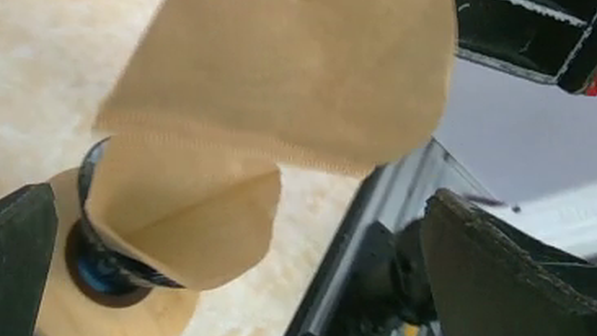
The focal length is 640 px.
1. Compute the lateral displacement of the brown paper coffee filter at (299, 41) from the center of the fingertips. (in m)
0.017 meters right to line up with the brown paper coffee filter at (299, 41).
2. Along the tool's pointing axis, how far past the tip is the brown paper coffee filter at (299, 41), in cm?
4.3 centimeters more.
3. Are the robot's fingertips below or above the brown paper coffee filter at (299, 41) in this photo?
In the photo, the robot's fingertips are below the brown paper coffee filter at (299, 41).
